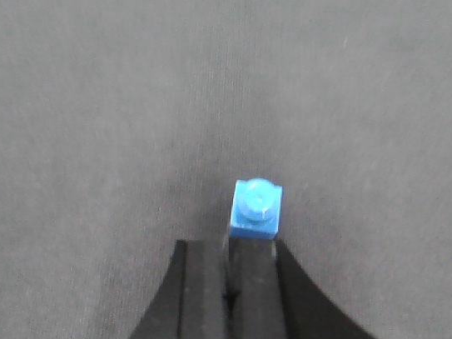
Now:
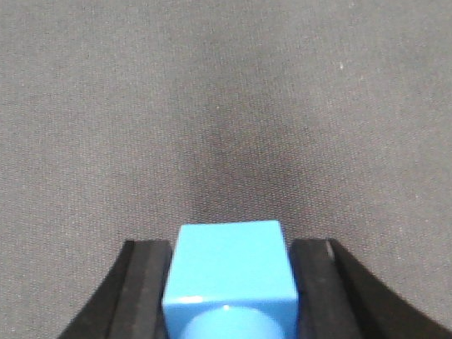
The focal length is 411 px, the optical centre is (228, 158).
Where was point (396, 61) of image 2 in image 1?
[388, 46]
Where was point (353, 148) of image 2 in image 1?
[343, 102]
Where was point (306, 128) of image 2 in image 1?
[309, 81]
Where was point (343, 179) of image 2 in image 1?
[331, 123]
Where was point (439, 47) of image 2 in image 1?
[422, 43]
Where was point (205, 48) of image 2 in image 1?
[239, 8]
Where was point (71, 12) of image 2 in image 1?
out of view
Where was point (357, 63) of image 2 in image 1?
[357, 42]
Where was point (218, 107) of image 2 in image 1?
[242, 52]
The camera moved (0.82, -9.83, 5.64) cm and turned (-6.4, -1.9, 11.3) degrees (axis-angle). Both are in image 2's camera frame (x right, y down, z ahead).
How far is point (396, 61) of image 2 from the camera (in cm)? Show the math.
Match in image 1: (388, 46)
Lens distortion: small
Corrected for the turn = (388, 46) rotated by (6.4, 1.9, -11.3) degrees = (380, -39)
Disparity in y = -39 − 61 = -100 px
Pixels from centre = -39 − 158 = -197 px
Depth = (focal length × move down − pixels from centre × move ahead) ÷ disparity = (411 × (-9.83) − (-197) × 5.64) ÷ (-100) = (-4040.13 − (-1111.08)) ÷ (-100) = -2929.05 ÷ (-100) = 29.3 cm
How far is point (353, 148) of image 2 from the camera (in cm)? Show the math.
Match in image 1: (343, 102)
Lens distortion: small
Corrected for the turn = (343, 102) rotated by (6.4, 1.9, -11.3) degrees = (343, 30)
Disparity in y = 30 − 148 = -118 px
Pixels from centre = 30 − 158 = -128 px
Depth = (focal length × move down − pixels from centre × move ahead) ÷ disparity = (411 × (-9.83) − (-128) × 5.64) ÷ (-118) = (-4040.13 − (-721.92)) ÷ (-118) = -3318.21 ÷ (-118) = 28.1 cm
